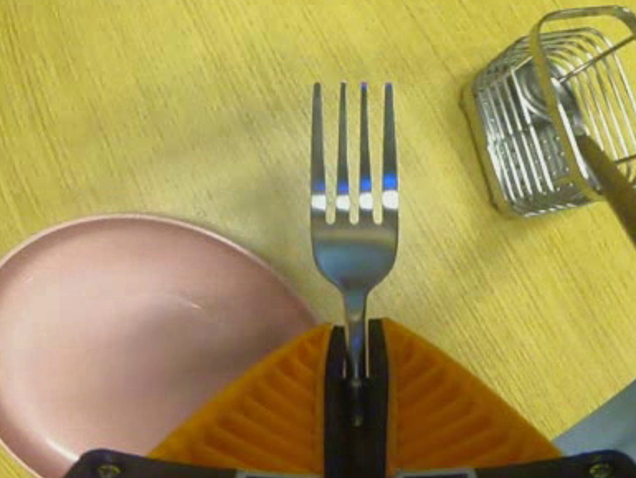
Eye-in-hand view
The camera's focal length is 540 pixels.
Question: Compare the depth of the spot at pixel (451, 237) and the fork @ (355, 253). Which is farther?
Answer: spot at pixel (451, 237)

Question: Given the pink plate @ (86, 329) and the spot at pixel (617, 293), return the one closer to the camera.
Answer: pink plate @ (86, 329)

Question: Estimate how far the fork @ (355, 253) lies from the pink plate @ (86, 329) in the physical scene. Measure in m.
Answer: 0.186

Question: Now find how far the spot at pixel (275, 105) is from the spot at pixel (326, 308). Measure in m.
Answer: 0.133

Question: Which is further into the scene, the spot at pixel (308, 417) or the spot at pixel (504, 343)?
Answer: spot at pixel (504, 343)

